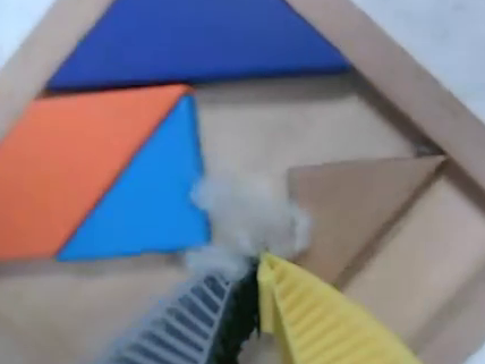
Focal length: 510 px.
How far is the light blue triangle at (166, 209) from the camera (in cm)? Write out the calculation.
Real size ≈ 2.4 cm
Opposite edges: (121, 174), (207, 241)
Apparent size = √((207 − 121)² + (241 − 174)²) = 109 px
Distance from the camera = focal length × real size ÷ apparent size = 510 × 2.4 ÷ 109 = 11.2 cm
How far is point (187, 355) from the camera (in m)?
0.092
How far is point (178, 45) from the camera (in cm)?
11.0
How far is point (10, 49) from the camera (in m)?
0.123
